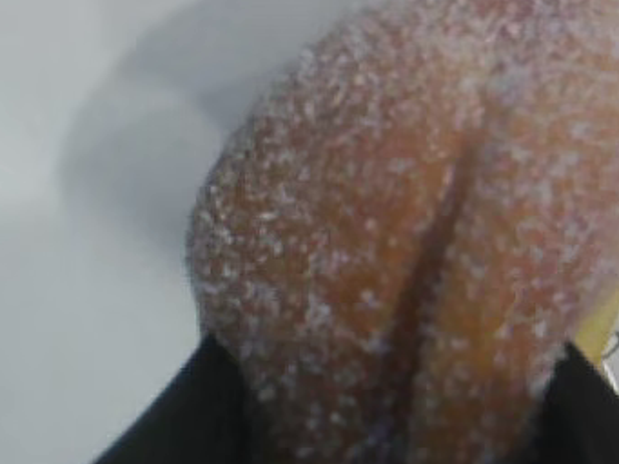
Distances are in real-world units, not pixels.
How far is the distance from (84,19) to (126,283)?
48 millimetres

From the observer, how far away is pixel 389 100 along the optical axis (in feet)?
0.327

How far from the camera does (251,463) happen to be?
108mm

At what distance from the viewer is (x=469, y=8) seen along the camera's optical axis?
105 mm

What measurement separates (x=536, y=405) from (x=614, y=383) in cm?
6.7

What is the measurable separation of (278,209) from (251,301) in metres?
0.011

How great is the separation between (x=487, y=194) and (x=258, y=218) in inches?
1.04

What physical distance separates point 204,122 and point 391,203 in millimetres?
71

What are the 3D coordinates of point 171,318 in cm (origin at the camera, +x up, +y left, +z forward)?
(-1.6, 2.5, 16.8)

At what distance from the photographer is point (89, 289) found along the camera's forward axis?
0.167m

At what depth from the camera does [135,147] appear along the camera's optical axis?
161 mm

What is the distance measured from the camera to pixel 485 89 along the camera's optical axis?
0.099 metres

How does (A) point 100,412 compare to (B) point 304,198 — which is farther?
(A) point 100,412

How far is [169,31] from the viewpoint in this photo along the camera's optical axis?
15.7cm

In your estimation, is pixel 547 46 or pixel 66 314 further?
pixel 66 314

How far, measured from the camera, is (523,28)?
10.4cm

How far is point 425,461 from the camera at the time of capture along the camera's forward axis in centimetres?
9.5

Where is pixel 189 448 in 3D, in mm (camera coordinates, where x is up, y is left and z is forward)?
(-21, 11, 90)

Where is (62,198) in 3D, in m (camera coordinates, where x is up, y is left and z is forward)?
(0.006, 0.044, 0.164)

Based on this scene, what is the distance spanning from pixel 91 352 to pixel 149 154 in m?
0.038
